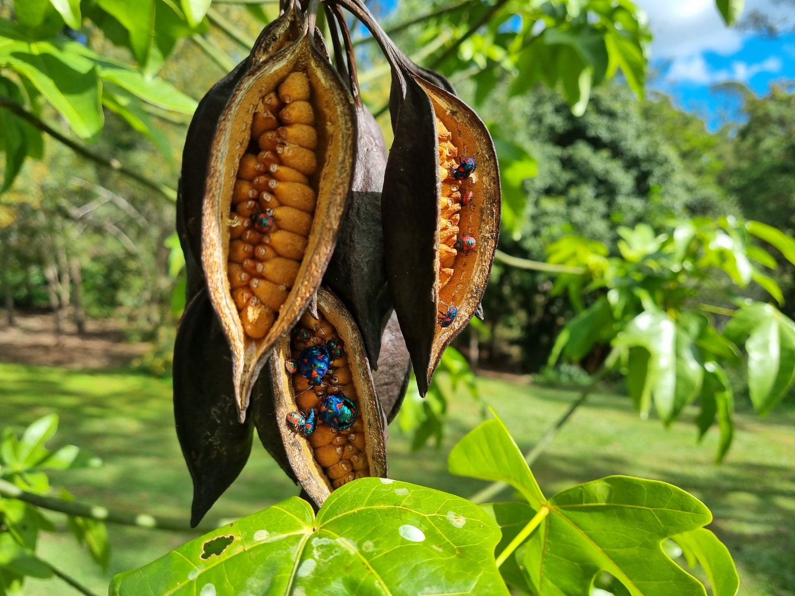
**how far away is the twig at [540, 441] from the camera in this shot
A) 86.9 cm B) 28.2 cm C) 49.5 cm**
C) 49.5 cm

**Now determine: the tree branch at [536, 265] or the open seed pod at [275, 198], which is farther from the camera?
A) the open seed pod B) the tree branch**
B) the tree branch

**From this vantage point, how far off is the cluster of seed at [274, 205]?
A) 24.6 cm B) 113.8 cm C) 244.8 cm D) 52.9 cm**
A) 24.6 cm

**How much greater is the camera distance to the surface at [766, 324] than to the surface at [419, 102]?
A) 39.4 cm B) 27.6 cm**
B) 27.6 cm

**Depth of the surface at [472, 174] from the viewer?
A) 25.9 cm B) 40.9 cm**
A) 25.9 cm

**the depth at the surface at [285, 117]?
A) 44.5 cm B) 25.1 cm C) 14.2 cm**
B) 25.1 cm

